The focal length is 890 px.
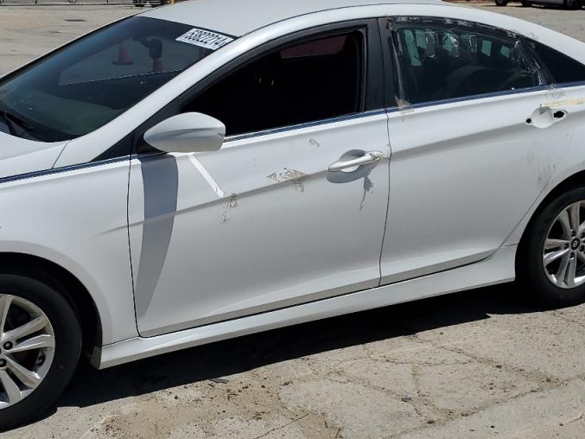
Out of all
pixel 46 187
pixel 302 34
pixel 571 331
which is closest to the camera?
pixel 46 187

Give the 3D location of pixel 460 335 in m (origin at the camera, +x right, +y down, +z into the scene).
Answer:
(0.82, 0.58, 4.51)

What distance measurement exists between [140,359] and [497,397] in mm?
1528

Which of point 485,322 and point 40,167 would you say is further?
point 485,322

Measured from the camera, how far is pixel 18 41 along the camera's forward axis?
1968cm

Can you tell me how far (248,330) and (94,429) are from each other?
30.3 inches

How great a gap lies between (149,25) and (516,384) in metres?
2.38

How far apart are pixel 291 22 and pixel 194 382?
1.63 metres

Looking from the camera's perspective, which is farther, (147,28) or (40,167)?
(147,28)

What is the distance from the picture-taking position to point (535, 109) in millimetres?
4441

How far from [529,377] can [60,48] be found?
2893mm

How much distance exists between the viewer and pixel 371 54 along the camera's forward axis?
13.3 ft

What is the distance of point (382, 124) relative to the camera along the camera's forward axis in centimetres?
398

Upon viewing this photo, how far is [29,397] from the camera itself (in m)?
3.33

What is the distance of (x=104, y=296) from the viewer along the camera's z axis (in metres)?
3.37

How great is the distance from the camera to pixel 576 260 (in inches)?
189

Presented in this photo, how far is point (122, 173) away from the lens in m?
3.35

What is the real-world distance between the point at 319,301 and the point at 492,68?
147 centimetres

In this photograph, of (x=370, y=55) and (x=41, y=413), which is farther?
(x=370, y=55)

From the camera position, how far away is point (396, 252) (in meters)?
4.09

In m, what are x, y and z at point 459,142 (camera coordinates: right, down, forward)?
(0.75, -0.35, 4.18)

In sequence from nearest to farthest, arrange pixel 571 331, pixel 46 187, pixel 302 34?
pixel 46 187, pixel 302 34, pixel 571 331

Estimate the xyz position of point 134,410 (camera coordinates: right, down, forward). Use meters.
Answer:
(-0.65, 0.79, 3.58)
